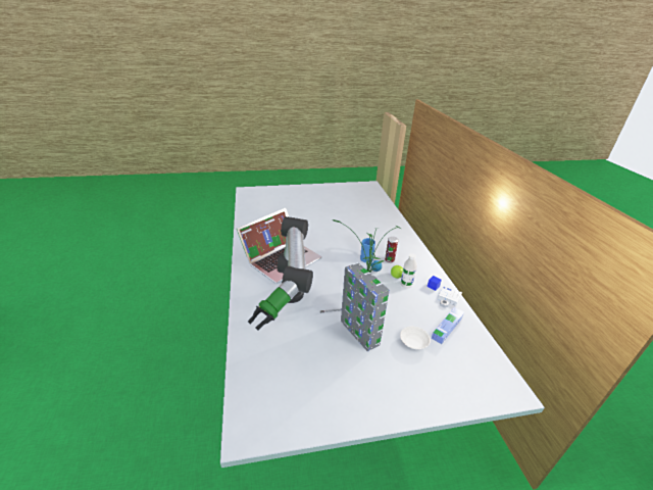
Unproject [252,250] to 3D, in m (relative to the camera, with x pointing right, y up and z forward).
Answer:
(-0.367, -0.028, 1.777)

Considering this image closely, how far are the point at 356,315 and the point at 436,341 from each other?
1.121ft

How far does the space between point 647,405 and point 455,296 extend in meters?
1.37

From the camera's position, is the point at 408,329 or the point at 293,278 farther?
the point at 408,329

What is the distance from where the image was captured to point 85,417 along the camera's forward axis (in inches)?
70.17

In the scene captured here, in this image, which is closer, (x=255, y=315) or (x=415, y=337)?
(x=255, y=315)

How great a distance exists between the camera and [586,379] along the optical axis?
1265 mm

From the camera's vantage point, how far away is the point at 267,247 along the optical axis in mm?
1836

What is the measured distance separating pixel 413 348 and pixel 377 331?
16.1 centimetres

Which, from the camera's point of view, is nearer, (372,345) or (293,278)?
(293,278)

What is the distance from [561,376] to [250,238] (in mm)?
1441

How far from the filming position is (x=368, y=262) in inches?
60.39

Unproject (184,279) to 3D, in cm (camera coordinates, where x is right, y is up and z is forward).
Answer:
(-107.2, -25.7, 269.5)

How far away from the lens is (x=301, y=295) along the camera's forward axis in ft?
5.13

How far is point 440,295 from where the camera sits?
159.5cm

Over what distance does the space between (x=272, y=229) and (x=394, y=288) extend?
2.247 ft

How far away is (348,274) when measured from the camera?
4.311 ft

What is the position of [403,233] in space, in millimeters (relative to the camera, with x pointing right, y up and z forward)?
(449, 68, 2084)

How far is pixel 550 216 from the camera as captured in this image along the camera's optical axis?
136.8 centimetres

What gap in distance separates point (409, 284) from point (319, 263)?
0.45m

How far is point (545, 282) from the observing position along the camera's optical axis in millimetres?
1417
